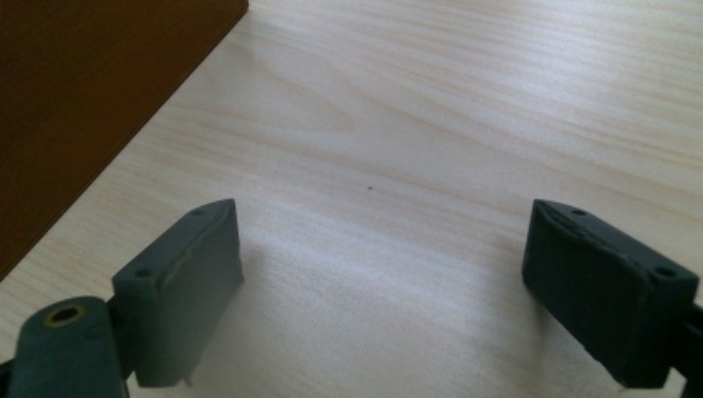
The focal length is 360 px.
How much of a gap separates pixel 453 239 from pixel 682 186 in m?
0.077

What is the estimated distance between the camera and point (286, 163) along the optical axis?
118mm

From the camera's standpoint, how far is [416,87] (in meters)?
0.134

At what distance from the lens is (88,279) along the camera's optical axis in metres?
0.101

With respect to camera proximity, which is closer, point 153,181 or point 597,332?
point 597,332

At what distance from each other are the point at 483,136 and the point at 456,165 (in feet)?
0.052

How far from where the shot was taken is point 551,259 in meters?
0.078

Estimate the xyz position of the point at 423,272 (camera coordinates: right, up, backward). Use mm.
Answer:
(20, -21, -100)

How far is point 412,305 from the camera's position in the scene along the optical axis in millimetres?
96

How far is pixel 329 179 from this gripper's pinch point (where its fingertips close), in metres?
0.020

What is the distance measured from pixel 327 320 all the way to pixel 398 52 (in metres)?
0.106

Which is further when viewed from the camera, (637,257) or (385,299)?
(385,299)

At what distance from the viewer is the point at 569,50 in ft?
0.472

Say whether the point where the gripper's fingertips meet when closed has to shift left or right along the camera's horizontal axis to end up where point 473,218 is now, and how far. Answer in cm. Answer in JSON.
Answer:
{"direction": "right", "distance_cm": 2.8}

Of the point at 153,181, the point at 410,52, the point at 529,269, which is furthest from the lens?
the point at 410,52

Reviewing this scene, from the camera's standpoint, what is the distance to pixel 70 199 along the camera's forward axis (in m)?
0.112

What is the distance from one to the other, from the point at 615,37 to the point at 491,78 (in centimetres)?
6.1

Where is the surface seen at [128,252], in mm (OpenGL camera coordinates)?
(-65, -16, -105)

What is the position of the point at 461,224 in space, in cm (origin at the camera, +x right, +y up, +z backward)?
(3.3, -0.8, -10.7)

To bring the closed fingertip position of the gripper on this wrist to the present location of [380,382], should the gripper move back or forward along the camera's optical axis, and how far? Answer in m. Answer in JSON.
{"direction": "back", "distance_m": 0.025}

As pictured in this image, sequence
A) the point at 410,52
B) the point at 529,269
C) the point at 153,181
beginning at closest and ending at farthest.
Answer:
the point at 529,269, the point at 153,181, the point at 410,52

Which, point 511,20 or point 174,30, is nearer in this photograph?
point 174,30

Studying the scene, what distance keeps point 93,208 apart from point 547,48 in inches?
6.88

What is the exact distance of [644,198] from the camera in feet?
0.366

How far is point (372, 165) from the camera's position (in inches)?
4.63

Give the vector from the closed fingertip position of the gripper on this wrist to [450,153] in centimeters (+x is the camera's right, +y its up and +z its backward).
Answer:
(2.4, 2.2, -0.7)

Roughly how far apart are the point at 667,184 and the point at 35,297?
191 mm
